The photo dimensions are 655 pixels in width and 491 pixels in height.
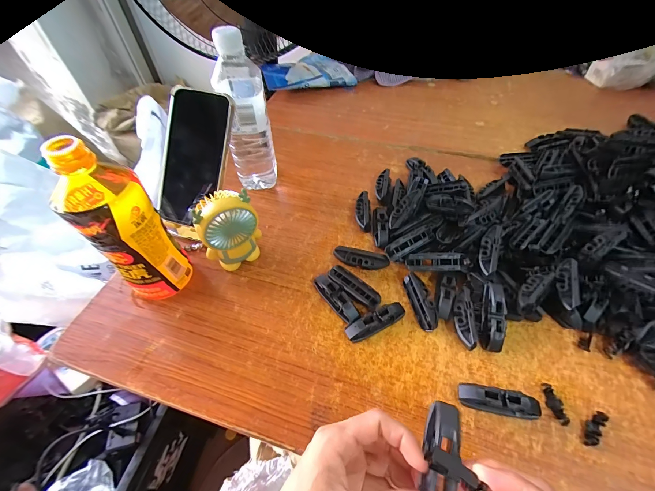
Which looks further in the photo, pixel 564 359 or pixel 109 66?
pixel 109 66

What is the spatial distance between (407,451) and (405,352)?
0.438ft

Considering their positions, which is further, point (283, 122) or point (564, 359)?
point (283, 122)

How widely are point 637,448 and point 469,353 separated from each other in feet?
0.49

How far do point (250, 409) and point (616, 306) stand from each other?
41.4 cm

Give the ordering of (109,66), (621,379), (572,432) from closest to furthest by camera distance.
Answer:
(572,432) < (621,379) < (109,66)

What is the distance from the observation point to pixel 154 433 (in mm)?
521

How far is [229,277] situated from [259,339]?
98 mm

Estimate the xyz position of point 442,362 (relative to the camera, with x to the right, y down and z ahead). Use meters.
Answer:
(0.123, 0.124, 0.310)

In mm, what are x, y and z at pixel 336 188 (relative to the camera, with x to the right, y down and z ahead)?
(16, -96, 489)

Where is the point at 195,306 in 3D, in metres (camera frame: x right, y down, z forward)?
(-0.161, 0.074, 0.354)

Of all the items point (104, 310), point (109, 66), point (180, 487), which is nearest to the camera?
point (104, 310)

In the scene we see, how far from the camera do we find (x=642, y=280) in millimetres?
325

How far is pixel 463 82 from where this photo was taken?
2.393 feet

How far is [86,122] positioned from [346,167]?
1.42 metres

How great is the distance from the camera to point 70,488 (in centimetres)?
48.0

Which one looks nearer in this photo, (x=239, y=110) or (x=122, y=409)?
(x=239, y=110)

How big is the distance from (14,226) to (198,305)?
485mm

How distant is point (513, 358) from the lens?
1.024ft

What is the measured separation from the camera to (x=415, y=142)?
570mm

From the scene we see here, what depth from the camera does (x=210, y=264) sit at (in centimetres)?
40.0

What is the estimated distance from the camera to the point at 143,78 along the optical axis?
1.17 m

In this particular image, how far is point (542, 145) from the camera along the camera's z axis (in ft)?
1.72
